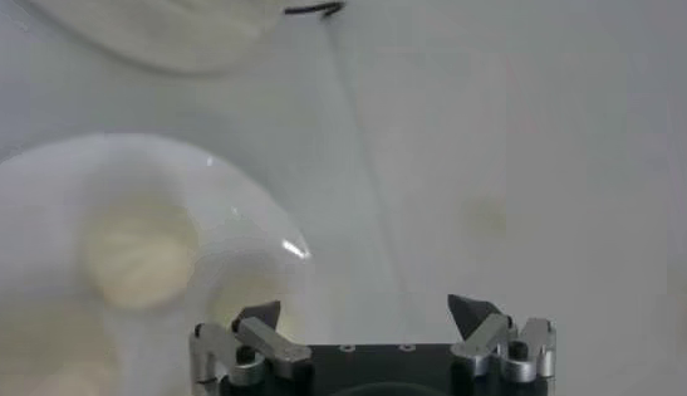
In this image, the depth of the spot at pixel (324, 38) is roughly 0.614 meters.
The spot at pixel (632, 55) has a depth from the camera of 0.419 meters.
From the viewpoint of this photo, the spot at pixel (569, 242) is 0.450 meters away.
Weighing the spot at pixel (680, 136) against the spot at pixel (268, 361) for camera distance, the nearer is the spot at pixel (268, 361).
